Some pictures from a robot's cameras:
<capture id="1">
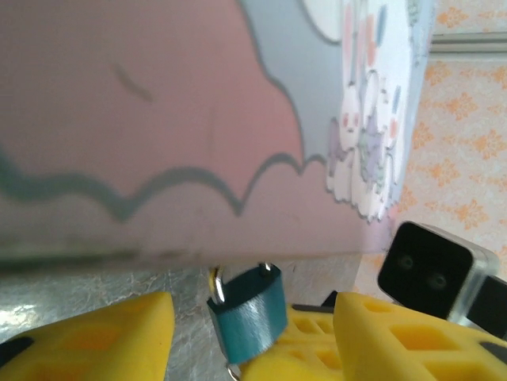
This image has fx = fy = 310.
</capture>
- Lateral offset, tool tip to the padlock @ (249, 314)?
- 0.1 centimeters to the left
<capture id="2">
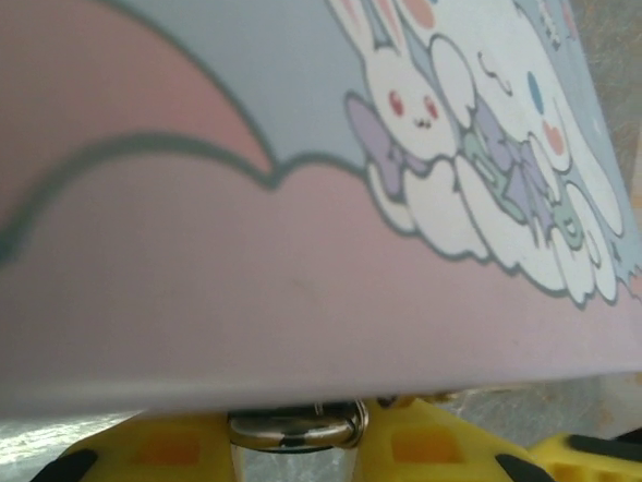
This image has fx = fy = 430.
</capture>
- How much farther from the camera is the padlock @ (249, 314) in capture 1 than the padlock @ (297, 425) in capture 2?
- 2.6 centimeters
